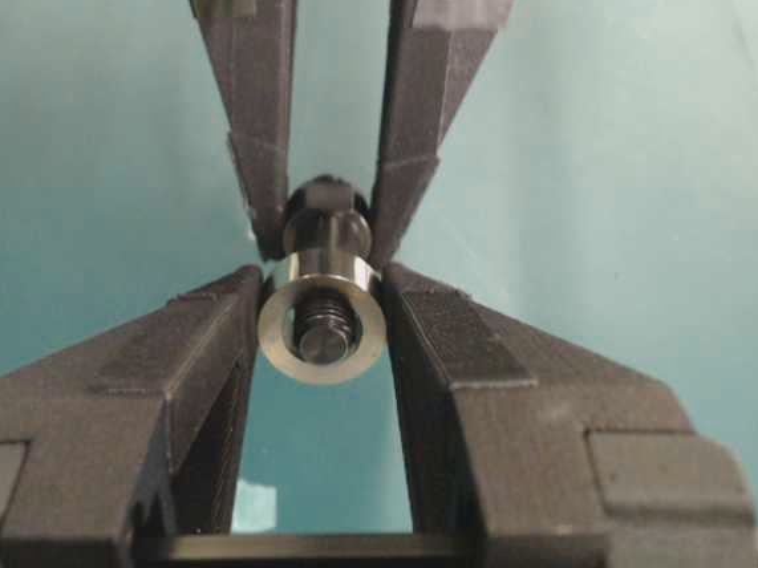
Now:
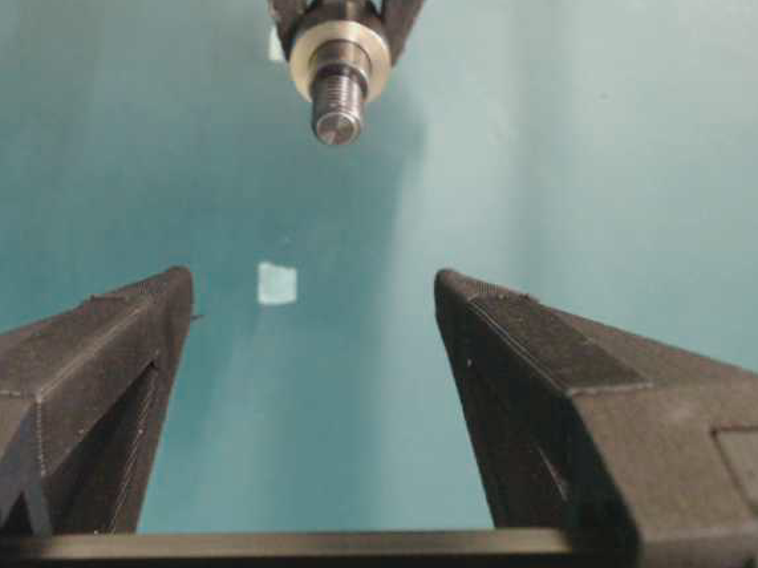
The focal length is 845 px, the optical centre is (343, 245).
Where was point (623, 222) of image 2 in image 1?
hidden
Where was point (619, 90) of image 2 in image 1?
[629, 264]
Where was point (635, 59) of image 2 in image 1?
[644, 229]
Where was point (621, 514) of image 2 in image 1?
on the gripper
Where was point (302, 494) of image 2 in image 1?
out of view
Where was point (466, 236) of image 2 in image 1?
hidden
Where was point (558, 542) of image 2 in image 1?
on the gripper
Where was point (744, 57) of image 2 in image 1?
out of view
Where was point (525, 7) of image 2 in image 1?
[523, 173]
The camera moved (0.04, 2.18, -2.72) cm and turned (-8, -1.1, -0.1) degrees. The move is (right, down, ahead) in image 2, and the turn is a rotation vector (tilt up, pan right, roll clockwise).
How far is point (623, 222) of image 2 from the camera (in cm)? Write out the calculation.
Match in image 1: hidden, so can't triangulate
Depth by eye ≈ 27.2 cm
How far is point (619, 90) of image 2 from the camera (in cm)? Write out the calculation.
Match in image 1: (629, 264)
Lens distortion: small
Without the rotation = (629, 264) rotated by (8, 1.1, 0.1) degrees = (649, 146)
Shift in y = 146 - 90 = 56 px
Pixels from centre = 146 - 245 = -99 px
Depth = (focal length × move down - pixels from centre × move ahead) / shift = (845 × 2.18 - (-99) × (-2.72)) / 56 = (1842.1 - 269.28) / 56 = 1572.82 / 56 = 28.1 cm
